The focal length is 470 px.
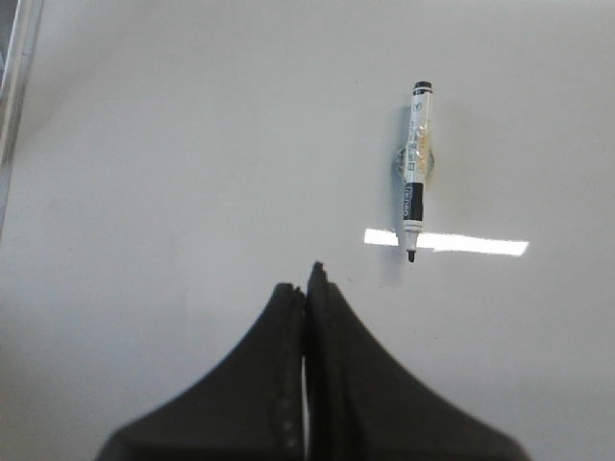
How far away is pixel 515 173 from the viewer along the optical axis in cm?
37.3

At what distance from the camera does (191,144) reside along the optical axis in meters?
0.39

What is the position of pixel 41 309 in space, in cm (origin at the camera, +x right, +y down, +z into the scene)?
(-21.0, 7.9, 37.4)

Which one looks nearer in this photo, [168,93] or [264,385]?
[264,385]

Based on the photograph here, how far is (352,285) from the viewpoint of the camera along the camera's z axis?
14.49 inches

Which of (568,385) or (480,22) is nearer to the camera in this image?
(568,385)

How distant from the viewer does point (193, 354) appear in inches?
14.40

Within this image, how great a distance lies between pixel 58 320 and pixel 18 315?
3.2 cm

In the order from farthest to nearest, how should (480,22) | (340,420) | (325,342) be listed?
(480,22), (325,342), (340,420)

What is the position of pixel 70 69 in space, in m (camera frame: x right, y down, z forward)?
(-0.201, -0.118, 0.401)

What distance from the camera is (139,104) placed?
1.295 ft

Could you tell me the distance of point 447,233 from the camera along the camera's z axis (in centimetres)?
36.9

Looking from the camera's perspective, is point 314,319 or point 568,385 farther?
point 568,385

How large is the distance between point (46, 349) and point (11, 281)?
6.1cm

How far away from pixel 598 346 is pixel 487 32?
260 mm

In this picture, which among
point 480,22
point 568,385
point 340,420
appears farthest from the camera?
point 480,22

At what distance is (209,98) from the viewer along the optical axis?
0.39 metres

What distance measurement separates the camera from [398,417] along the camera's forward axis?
6.4cm

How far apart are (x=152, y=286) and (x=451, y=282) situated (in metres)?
0.23

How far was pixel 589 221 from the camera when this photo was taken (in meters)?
0.36

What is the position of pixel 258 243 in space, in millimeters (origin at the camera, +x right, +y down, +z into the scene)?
(-40, 27, 375)

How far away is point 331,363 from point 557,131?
362mm

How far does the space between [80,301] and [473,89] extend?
0.36 meters
